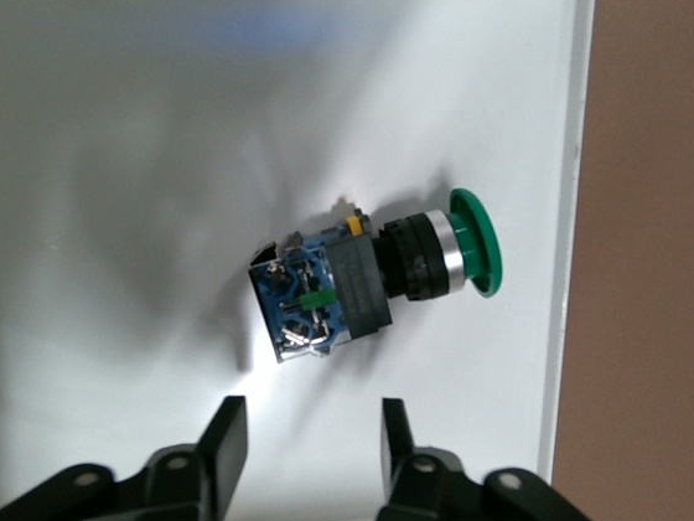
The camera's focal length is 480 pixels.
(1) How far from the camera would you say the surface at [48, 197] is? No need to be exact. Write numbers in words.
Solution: Twenty centimetres.
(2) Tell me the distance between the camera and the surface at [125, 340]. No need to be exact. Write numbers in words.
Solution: Twenty-one centimetres.
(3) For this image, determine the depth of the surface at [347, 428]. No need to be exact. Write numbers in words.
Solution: Twenty-four centimetres.
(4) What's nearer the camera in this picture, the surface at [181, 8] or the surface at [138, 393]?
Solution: The surface at [181, 8].
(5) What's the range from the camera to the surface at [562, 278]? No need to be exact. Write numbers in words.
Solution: Twenty-four centimetres.
